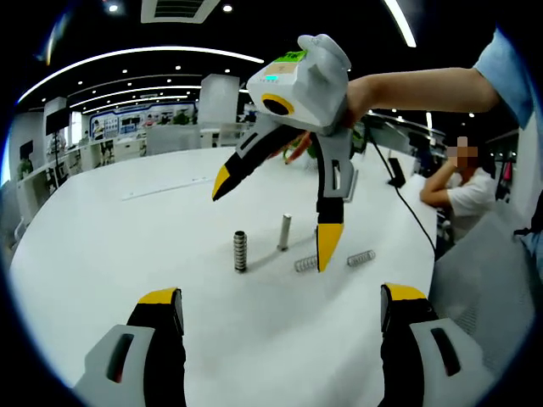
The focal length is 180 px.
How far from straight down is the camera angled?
About 65 degrees

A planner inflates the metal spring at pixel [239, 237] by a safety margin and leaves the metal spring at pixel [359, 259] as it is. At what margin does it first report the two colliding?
About 0.145 m

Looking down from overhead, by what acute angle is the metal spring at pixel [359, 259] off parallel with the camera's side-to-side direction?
About 18 degrees

